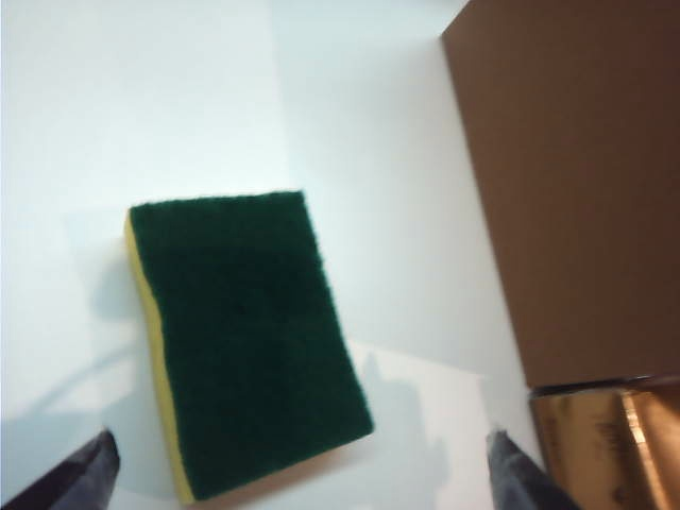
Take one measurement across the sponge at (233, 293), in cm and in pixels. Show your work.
Real size ≈ 10.0 cm
Edges: (210, 197), (277, 468)
Size in the image = √((277 − 210)² + (468 − 197)²) = 279 px
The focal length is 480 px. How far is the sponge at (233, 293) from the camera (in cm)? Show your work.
Distance from the camera = focal length × real size ÷ size in the image = 480 × 10.0 ÷ 279 = 17.2 cm
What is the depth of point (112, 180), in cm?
19.8
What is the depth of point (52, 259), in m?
0.178
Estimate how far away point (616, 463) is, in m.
0.215
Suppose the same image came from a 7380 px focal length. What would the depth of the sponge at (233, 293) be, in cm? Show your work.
Distance from the camera = focal length × real size ÷ size in the image = 7380 × 10.0 ÷ 279 = 264.5 cm
